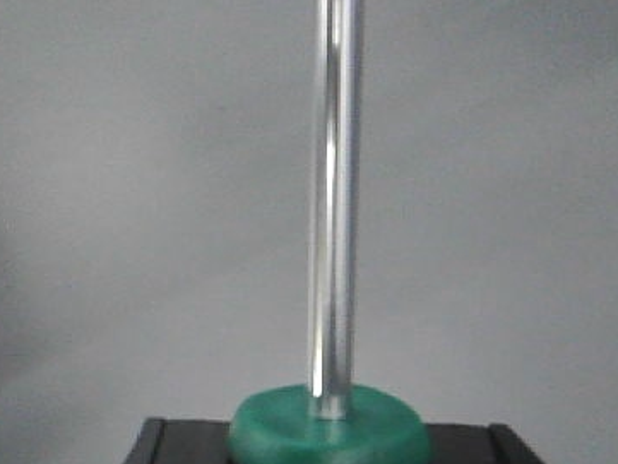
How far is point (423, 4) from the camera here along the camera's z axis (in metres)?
2.113

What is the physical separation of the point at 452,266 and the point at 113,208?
27.05 inches

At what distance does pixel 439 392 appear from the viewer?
4.471 feet

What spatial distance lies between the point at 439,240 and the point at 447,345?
9.33 inches

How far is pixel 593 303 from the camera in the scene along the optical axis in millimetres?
1451

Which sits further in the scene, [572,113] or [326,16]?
[572,113]

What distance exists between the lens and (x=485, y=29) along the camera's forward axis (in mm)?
2012

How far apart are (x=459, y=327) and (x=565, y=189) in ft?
1.295

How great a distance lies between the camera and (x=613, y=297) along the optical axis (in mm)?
1457

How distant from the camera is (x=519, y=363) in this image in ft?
4.542

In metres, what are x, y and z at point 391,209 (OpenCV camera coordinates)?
(0.160, -0.044, 1.650)

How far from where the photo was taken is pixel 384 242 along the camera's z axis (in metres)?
1.593

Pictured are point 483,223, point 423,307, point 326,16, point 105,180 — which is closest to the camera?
point 326,16

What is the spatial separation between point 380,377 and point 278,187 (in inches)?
19.74

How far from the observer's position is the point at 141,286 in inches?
62.22

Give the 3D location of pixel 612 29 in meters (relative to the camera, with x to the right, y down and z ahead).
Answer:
(0.695, -0.464, 1.963)

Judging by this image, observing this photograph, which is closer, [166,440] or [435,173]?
[166,440]

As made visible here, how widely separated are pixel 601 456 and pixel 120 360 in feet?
2.625

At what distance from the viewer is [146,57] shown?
2.059m

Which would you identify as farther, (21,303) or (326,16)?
(21,303)

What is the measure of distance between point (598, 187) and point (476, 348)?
0.452 m

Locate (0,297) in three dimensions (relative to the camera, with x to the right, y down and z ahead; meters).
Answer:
(-0.568, 0.121, 1.592)

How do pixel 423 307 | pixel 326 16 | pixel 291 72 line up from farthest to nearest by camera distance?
pixel 291 72 → pixel 423 307 → pixel 326 16
